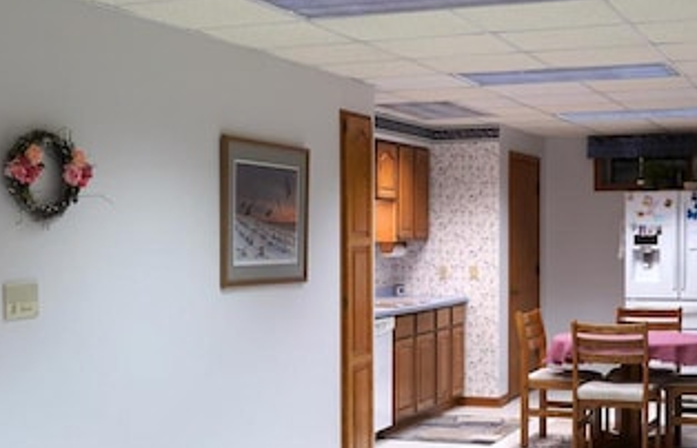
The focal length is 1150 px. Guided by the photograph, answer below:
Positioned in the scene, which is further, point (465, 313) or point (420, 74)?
point (465, 313)

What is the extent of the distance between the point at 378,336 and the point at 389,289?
1959 mm

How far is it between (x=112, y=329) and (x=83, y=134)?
2.45ft

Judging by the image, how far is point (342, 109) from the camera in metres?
6.28

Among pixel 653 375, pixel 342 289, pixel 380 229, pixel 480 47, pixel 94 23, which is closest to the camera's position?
pixel 94 23

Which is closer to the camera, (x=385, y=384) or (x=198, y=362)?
(x=198, y=362)

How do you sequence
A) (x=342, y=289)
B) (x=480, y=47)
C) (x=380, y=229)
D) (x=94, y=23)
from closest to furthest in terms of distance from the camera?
(x=94, y=23)
(x=480, y=47)
(x=342, y=289)
(x=380, y=229)

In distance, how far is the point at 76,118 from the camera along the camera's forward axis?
13.8 ft

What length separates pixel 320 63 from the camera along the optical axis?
5773 mm

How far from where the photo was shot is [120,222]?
442 cm

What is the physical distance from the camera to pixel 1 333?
3.82m

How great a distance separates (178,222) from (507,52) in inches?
69.7

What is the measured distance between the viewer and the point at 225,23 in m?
4.71

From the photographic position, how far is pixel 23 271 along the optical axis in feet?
12.9

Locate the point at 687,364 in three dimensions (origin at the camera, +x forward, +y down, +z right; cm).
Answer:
(713, 87, 209)

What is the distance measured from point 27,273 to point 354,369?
2.79 m

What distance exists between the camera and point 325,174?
6.07 m

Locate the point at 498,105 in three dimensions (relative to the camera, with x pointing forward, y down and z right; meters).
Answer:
(7.70, -0.78, 0.99)

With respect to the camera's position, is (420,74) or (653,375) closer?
(420,74)

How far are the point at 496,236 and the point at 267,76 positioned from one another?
13.6ft

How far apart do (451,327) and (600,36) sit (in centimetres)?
432

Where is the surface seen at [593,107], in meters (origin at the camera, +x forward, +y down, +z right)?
(7.91, -0.79, 1.66)

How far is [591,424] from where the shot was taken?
7.30m
